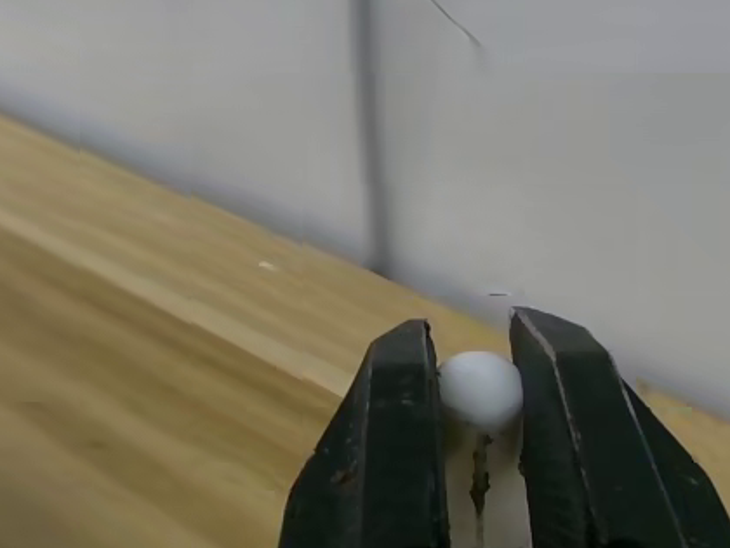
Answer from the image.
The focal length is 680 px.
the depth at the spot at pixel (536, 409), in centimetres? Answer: Around 7.8 centimetres.
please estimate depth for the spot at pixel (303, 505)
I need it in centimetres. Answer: 6.6 centimetres or so.
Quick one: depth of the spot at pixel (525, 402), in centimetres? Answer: Estimated at 8.2 centimetres.
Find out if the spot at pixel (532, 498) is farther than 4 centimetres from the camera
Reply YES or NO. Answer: YES
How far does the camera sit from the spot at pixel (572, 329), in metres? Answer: It's roughly 0.086 metres from the lens.
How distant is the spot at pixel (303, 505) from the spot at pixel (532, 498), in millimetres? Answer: 27 millimetres or so.
